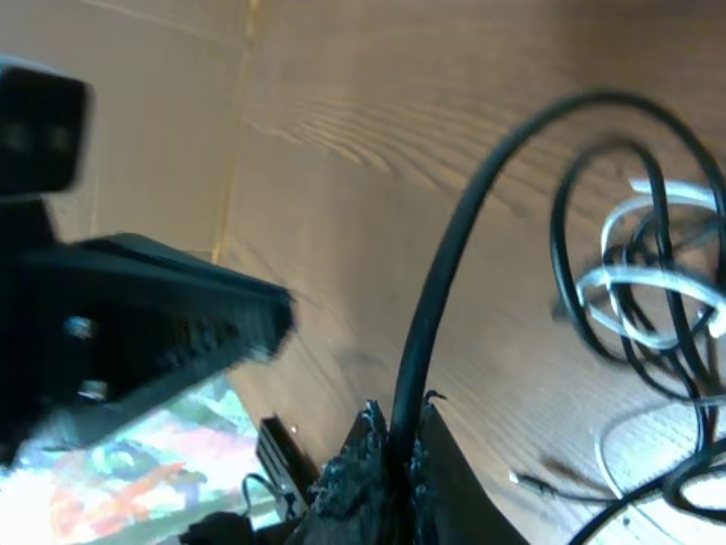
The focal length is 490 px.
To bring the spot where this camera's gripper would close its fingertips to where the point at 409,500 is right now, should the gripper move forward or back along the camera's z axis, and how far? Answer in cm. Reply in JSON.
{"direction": "back", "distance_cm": 2.9}

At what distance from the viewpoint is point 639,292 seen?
278 millimetres

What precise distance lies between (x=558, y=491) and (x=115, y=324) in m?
0.293

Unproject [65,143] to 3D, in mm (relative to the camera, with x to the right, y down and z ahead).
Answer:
(-106, -46, 178)

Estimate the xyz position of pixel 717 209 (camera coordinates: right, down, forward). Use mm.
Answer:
(183, -32, 243)

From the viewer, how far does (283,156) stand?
0.723 m

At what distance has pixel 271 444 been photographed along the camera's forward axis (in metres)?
0.688

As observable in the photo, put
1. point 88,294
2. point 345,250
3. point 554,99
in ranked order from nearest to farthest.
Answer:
1. point 88,294
2. point 554,99
3. point 345,250

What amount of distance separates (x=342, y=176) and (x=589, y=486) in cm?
40.2

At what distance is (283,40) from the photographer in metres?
0.734

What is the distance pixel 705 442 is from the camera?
0.809 feet

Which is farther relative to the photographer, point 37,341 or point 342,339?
point 342,339

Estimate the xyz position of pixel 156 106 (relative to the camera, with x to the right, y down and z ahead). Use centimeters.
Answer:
(-35.1, -28.3, 84.9)

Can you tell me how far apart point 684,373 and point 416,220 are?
256 mm

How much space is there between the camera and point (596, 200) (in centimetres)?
30.1

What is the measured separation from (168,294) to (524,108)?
292mm

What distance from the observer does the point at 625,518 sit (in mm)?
282

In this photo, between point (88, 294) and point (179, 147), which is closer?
point (88, 294)

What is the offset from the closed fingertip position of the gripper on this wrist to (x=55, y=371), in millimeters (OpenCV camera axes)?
(-102, -3, 66)

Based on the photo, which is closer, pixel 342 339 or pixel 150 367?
pixel 150 367

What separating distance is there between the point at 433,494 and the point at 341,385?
51.2 centimetres

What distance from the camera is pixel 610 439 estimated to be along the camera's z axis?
291 mm

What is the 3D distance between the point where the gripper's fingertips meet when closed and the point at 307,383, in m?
0.560

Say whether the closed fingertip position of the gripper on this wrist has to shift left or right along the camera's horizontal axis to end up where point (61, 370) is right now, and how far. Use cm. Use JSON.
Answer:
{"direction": "left", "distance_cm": 10.0}

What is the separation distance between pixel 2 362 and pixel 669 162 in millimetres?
316

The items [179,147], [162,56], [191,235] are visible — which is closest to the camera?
[162,56]

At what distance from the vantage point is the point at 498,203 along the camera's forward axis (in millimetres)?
370
